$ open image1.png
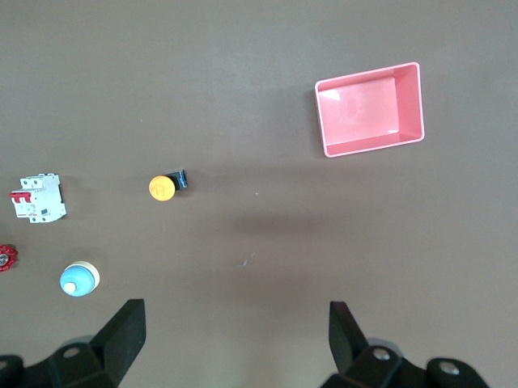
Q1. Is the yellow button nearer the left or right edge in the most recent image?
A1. Left

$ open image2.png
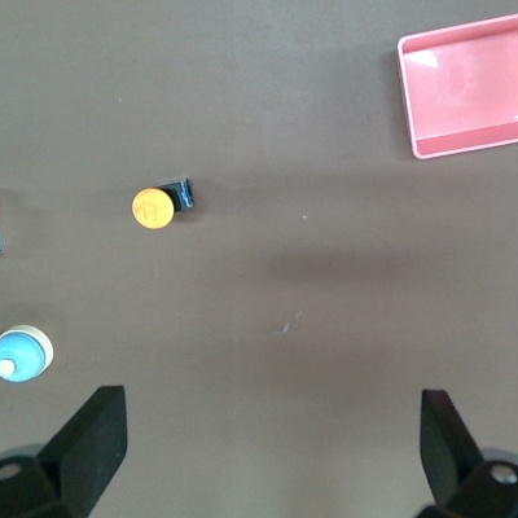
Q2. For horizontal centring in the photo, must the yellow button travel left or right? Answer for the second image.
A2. Right

